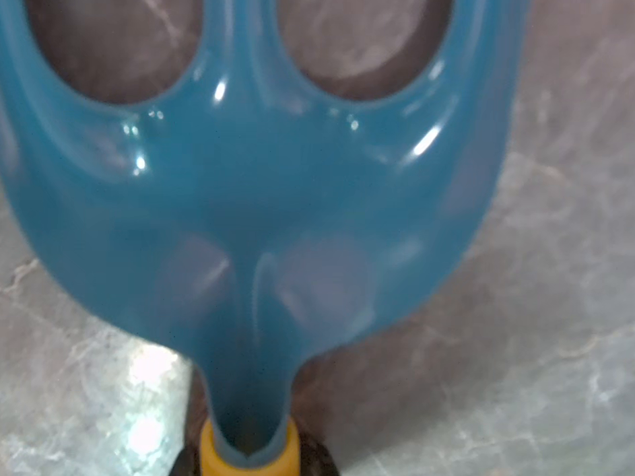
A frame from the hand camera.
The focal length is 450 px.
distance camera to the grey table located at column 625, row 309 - 3 inches
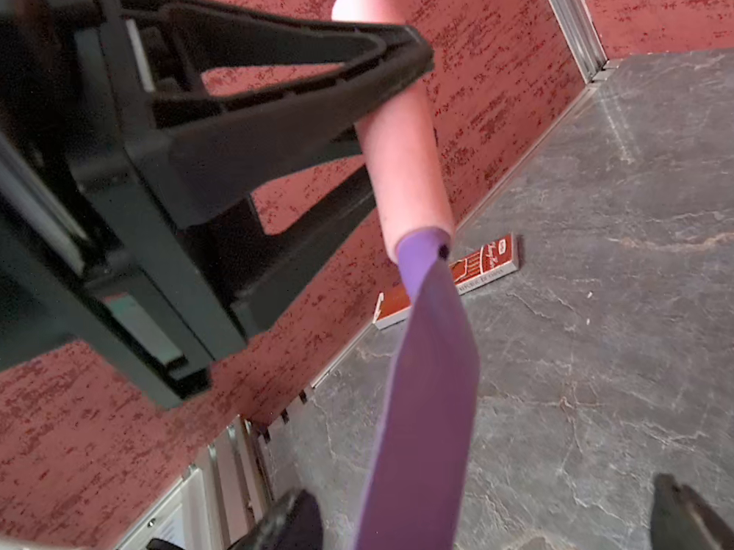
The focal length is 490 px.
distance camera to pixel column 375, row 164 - 5 inches
